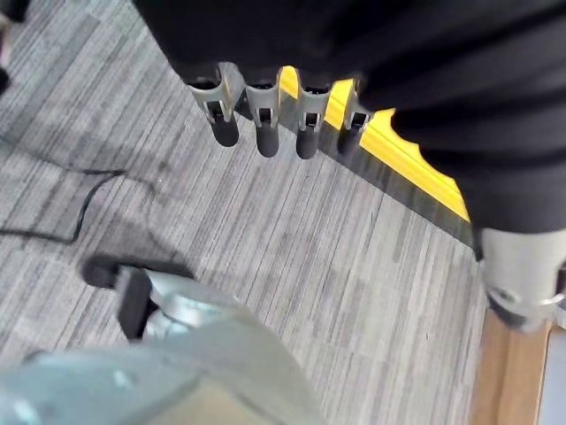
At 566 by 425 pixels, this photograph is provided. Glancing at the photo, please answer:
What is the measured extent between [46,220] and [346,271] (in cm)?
67.4

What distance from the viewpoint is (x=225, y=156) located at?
643 mm

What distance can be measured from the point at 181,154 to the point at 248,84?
532 millimetres

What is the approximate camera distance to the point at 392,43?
0.151 feet

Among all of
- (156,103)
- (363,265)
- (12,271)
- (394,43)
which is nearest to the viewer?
(394,43)

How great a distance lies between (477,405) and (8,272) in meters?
1.291

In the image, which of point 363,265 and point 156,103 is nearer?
point 156,103

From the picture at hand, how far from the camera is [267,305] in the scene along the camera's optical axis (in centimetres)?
66.8

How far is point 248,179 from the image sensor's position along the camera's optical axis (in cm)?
66.4

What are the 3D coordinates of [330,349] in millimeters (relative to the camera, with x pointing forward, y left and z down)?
(745, -110, 323)

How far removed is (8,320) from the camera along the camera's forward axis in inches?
17.88

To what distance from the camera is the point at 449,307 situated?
0.994 meters

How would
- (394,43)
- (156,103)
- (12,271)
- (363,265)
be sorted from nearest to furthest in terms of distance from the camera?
1. (394,43)
2. (12,271)
3. (156,103)
4. (363,265)

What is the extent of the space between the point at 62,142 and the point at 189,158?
220 millimetres

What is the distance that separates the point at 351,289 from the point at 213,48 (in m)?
0.779

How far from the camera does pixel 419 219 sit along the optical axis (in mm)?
950

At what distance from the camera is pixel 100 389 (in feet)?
0.725

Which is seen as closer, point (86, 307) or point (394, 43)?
point (394, 43)

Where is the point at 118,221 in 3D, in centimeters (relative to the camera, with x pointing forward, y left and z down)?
(53.8, 33.1, -1.4)

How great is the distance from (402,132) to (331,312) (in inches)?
29.13

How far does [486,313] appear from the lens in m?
1.002

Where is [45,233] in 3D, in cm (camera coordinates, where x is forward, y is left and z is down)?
(48.6, 42.7, 0.7)
